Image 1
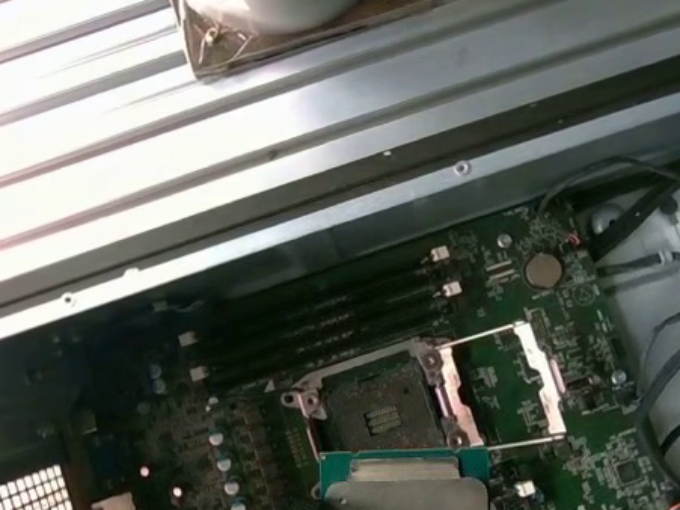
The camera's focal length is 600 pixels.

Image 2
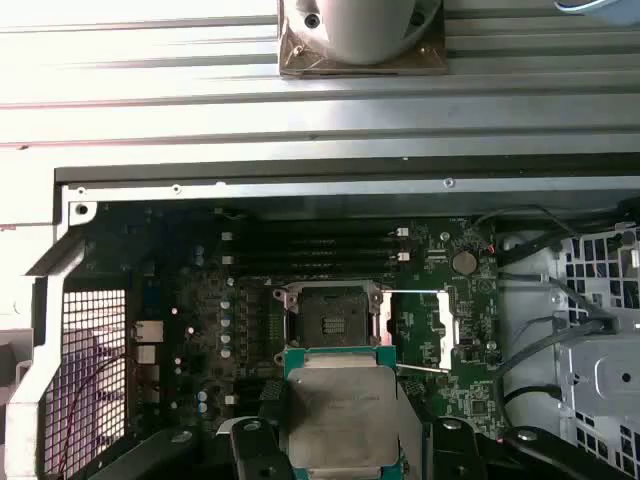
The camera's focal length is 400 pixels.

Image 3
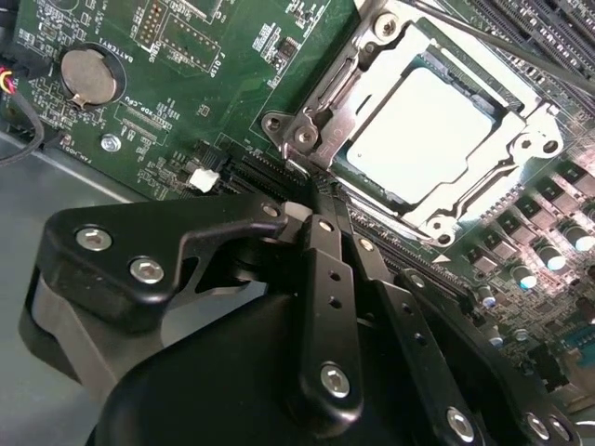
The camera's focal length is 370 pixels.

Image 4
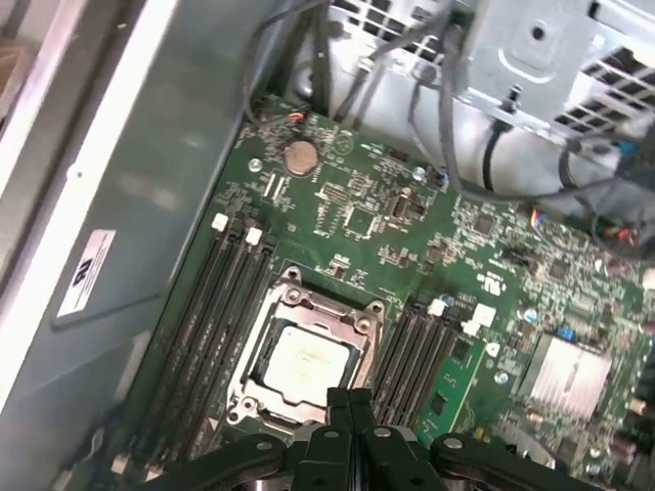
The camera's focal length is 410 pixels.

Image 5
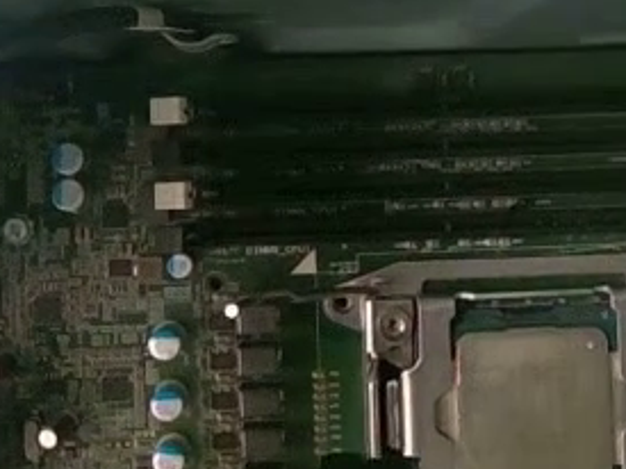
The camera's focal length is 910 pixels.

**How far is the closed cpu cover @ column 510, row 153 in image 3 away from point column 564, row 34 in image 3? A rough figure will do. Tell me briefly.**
Best guess: 4 centimeters.

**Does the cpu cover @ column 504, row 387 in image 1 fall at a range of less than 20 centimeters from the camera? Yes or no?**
No.

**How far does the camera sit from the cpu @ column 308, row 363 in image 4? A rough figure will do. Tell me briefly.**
Around 24 centimeters.

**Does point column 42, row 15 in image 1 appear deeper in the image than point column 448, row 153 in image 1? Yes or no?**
Yes.

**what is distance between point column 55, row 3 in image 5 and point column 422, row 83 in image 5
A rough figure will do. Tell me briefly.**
Straight line: 10 centimeters.

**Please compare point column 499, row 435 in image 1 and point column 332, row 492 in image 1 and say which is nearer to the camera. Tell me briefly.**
Going with point column 332, row 492 in image 1.

